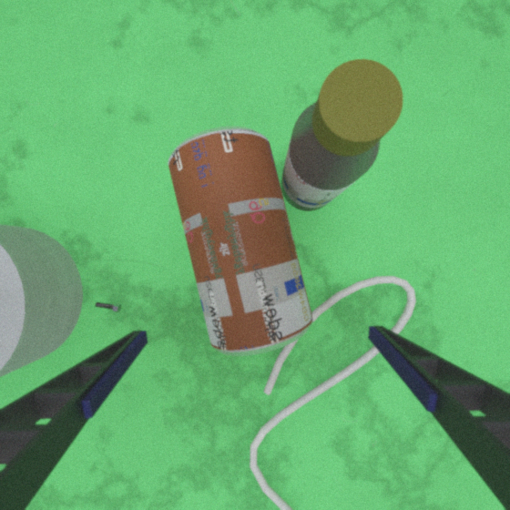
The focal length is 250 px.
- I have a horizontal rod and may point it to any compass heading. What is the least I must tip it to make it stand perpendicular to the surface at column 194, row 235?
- around 46 deg
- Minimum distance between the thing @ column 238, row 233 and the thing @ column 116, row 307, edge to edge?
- around 8cm
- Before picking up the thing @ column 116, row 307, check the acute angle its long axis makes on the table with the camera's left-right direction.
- around 9 deg
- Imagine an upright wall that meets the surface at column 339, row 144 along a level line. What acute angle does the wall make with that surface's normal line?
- around 90 deg
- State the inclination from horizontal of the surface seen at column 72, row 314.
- around 90 deg
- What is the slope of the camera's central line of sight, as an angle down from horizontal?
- around 88 deg
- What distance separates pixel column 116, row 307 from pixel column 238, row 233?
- around 13cm
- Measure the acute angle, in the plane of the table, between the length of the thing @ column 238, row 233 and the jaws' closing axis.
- around 78 deg
